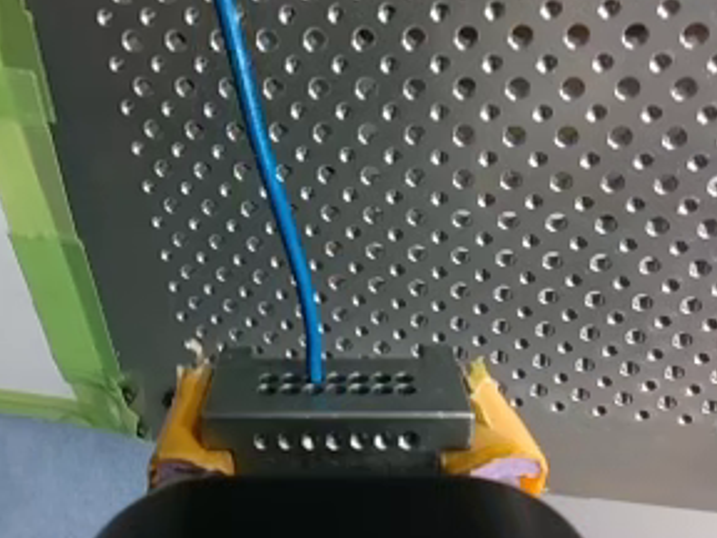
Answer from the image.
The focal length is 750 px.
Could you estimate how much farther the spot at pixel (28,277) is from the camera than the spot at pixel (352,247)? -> Subtracting the depth of the spot at pixel (352,247) from that of the spot at pixel (28,277) gives 0.055 metres.
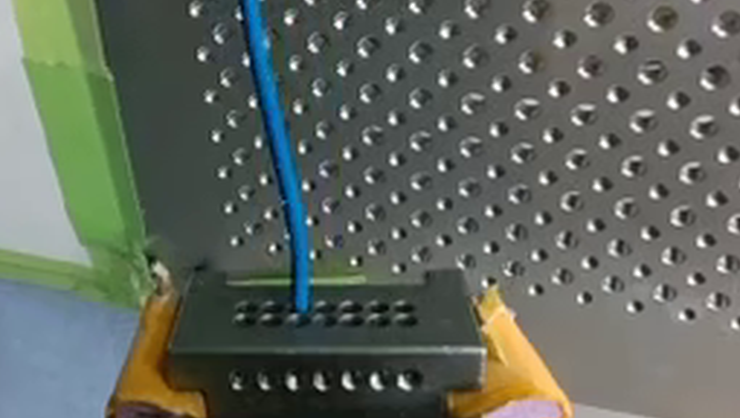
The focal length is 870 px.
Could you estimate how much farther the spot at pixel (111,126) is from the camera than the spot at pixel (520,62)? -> Subtracting the depth of the spot at pixel (520,62) from that of the spot at pixel (111,126) gives 0.069 metres.
